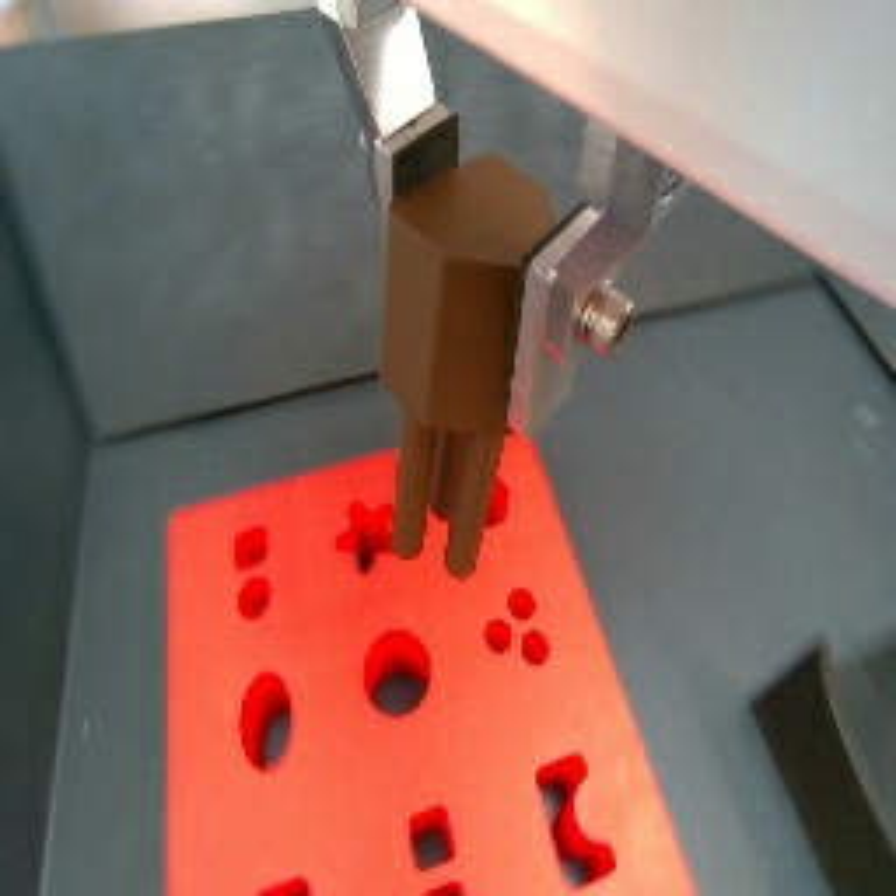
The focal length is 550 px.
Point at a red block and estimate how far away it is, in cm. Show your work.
Location: (516, 764)
Edges: (169, 668), (610, 668)
Span in the image = 610 - 169 = 441 px
Real span: about 23.2 cm
Distance from the camera = focal length * real span / span in the image = 550 * 23.2 / 441 = 28.9 cm
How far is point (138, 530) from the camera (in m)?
0.379
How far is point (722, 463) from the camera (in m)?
0.412
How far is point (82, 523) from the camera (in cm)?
38.0
